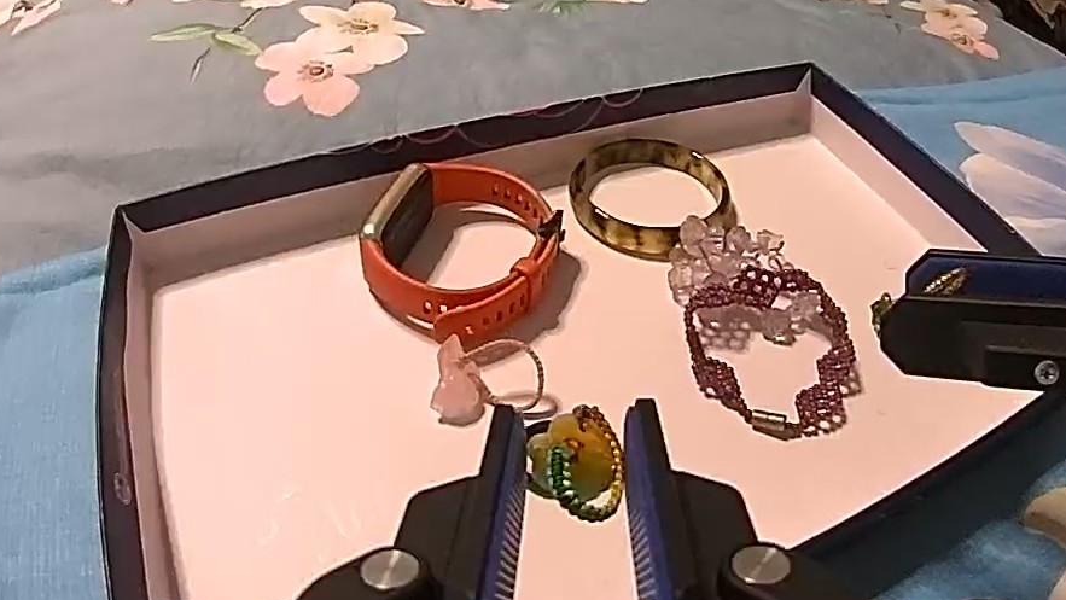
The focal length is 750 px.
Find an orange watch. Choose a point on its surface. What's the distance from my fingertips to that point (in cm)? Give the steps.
Where the fingertips would meet: pixel (568, 430), depth ~ 13.1 cm
Orange watch: pixel (472, 314), depth ~ 21.9 cm
Forward = object depth - fingertip depth = 21.9 - 13.1 = 8.8 cm
Right of the fingertips ~ -2.9 cm
Down from the fingertips ~ -1.2 cm
Distance = sqrt(forward**2 + right**2 + down**2) = sqrt(8.8**2 + (-2.9)**2 + (-1.2)**2) = 9.3 cm
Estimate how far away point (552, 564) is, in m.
0.18
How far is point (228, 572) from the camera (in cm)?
16.4
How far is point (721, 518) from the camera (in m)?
0.09
